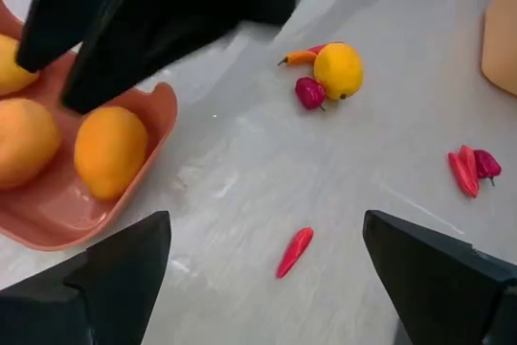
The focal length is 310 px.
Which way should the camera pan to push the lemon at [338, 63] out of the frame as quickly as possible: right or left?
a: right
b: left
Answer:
b
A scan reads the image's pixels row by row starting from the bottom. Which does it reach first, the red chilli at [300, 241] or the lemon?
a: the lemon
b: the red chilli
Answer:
b
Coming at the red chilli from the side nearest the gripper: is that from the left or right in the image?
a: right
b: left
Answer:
b
